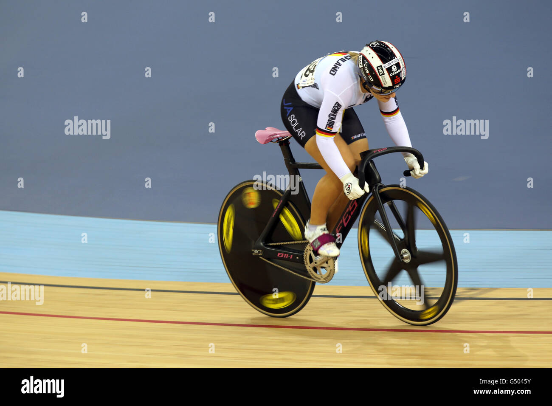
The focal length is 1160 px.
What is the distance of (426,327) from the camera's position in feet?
16.9

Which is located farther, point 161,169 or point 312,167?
point 161,169

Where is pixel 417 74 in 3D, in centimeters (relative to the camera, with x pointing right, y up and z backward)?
(158, 143, -1299)

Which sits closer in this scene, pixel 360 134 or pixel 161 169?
pixel 360 134

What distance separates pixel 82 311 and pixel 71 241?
125 inches

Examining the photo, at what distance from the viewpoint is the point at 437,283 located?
4.72 m

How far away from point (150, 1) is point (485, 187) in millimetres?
5551

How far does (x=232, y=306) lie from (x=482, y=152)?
20.3 ft

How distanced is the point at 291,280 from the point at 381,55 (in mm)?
1476

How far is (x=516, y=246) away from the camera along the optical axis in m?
8.41

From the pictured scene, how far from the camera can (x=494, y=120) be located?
12.1 m

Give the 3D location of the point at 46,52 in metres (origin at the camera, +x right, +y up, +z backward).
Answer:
(-2.89, 1.90, -14.59)

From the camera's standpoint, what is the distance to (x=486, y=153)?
1167 centimetres

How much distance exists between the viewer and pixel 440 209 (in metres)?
10.3

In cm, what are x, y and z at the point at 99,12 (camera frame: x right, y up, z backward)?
(-224, 242, -1480)

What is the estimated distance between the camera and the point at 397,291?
5008 mm

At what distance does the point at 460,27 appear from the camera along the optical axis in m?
13.2

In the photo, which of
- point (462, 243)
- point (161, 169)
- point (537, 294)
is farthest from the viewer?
point (161, 169)

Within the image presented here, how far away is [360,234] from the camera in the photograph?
5109mm

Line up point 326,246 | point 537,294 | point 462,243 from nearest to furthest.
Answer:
point 326,246
point 537,294
point 462,243

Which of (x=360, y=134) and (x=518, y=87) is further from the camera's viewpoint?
(x=518, y=87)

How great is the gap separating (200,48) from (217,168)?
2.40 m

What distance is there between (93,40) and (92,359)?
411 inches
